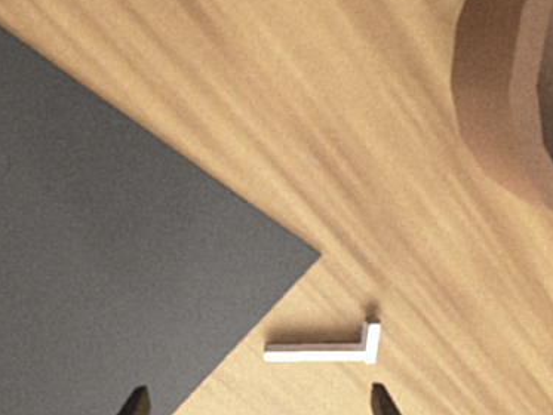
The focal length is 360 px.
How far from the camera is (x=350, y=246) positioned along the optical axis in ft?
0.37

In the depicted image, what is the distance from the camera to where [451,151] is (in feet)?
0.34

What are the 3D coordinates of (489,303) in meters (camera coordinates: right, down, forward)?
(0.073, 0.033, 0.124)

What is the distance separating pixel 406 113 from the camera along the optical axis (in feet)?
0.32

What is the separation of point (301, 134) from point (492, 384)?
0.402 feet

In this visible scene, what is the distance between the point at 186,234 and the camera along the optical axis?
10.9cm

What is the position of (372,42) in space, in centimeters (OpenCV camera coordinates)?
(2.5, -4.3, 9.2)

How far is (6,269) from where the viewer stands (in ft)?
0.36

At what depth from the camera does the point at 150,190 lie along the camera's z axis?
0.338 ft

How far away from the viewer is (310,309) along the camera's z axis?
122 mm

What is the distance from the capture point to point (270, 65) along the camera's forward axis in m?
0.09

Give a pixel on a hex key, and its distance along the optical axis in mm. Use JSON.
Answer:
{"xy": [329, 349], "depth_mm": 124}
